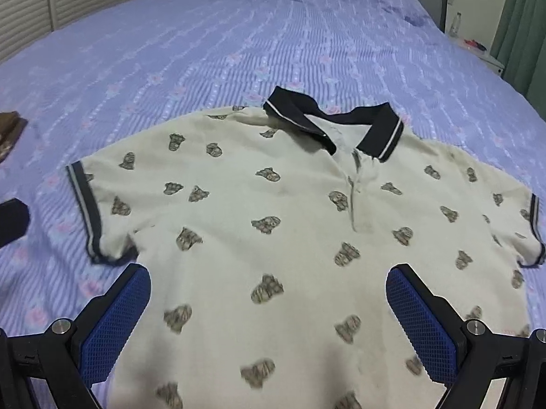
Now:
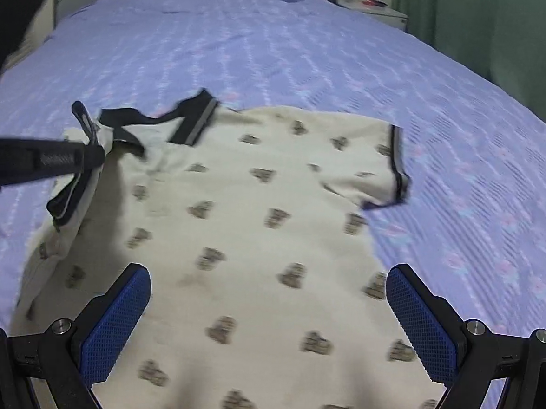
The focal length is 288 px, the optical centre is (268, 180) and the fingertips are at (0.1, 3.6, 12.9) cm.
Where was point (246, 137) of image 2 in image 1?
[429, 168]
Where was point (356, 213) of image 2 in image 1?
[518, 270]
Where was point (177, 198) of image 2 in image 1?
[378, 217]
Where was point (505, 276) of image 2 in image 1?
out of view
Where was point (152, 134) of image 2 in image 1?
[336, 134]
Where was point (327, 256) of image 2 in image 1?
[497, 304]
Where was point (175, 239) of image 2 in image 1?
[382, 261]
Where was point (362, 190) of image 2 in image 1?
[517, 249]
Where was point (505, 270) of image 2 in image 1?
out of view
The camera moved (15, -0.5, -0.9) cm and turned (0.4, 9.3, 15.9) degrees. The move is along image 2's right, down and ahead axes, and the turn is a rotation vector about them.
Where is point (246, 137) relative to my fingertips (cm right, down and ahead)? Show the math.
In image 1: (429, 168)
Lens distortion: too large to triangulate
Depth ≈ 33.0 cm
Right of the camera ≈ -2.5 cm
Down from the camera ≈ -5.1 cm
From the fingertips = (right, down, depth) − fingertips = (-2.5, -5.1, 33.0) − (0.1, 3.6, 12.9) = (-2.6, -8.7, 20.1) cm
Between the fingers? no
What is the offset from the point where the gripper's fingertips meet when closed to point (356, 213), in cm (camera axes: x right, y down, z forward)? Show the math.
In image 1: (518, 270)
Lens distortion: too large to triangulate
Depth ≈ 23.9 cm
Right of the camera ≈ 7.6 cm
Down from the camera ≈ 2.8 cm
From the fingertips = (right, down, depth) − fingertips = (7.6, 2.8, 23.9) − (0.1, 3.6, 12.9) = (7.5, -0.8, 11.0) cm
Between the fingers? no
